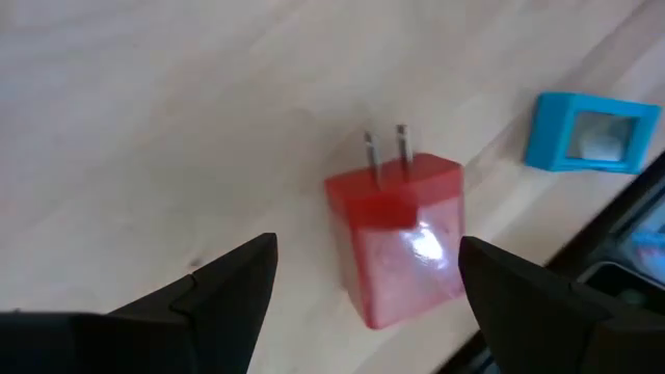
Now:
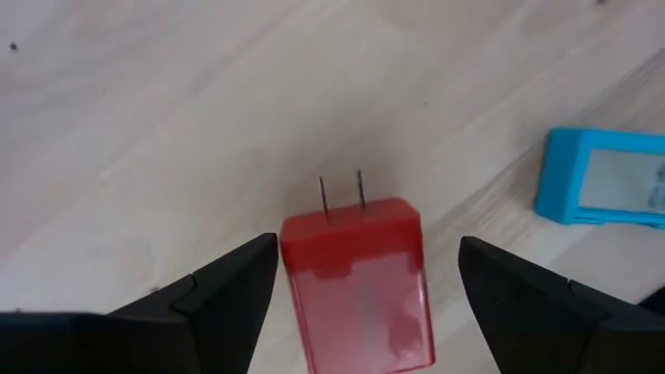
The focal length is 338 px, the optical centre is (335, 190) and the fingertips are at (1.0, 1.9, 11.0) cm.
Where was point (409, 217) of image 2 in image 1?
[451, 170]
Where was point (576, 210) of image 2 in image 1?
[562, 159]
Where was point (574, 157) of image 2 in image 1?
[563, 116]
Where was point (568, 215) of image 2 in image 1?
[556, 164]
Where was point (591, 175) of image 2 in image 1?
[574, 131]
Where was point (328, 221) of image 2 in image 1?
[373, 178]
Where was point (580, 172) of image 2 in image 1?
[568, 129]
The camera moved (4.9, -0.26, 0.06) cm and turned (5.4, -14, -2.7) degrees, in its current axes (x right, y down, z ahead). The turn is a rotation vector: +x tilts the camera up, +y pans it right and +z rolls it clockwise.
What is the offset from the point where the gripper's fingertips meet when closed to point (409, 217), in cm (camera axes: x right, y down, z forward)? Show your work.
Same point in image 1: (451, 170)
Lens distortion: small
Corrected for the turn = (451, 170) rotated by (-5.4, 14, 2.7) degrees = (554, 210)
Shift in x = 554 - 409 = 145 px
Pixels from centre = 554 - 335 = 219 px
Depth = (focal length * move right - pixels from centre * move ahead) / shift = (338 * 4.9 - 219 * 0.06) / 145 = (1656.2 - 13.14) / 145 = 1643.06 / 145 = 11.3 cm
Right of the camera = (x - centre x) * depth / focal length = (409 - 335) * 11.3 / 338 = 2.5 cm
Down from the camera = (y - centre y) * depth / focal length = (217 - 190) * 11.3 / 338 = 0.9 cm
Offset = (right, down, depth) - fingertips = (2.5, 0.9, 11.3) - (1.0, 1.9, 11.0) = (1.5, -1.0, 0.3) cm
If I closed now, would that point be between the fingertips? maybe
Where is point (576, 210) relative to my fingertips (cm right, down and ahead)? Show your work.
Same point in image 1: (562, 159)
Lens distortion: small
Corrected for the turn = (562, 159) rotated by (-5.4, 14, 2.7) degrees = (709, 203)
Shift in x = 709 - 576 = 133 px
Pixels from centre = 709 - 335 = 374 px
Depth = (focal length * move right - pixels from centre * move ahead) / shift = (338 * 4.9 - 374 * 0.06) / 133 = (1656.2 - 22.44) / 133 = 1633.76 / 133 = 12.3 cm
Right of the camera = (x - centre x) * depth / focal length = (576 - 335) * 12.3 / 338 = 8.8 cm
Down from the camera = (y - centre y) * depth / focal length = (210 - 190) * 12.3 / 338 = 0.7 cm
Offset = (right, down, depth) - fingertips = (8.8, 0.7, 12.3) - (1.0, 1.9, 11.0) = (7.8, -1.2, 1.3) cm
If I closed now, would that point be between the fingertips? no
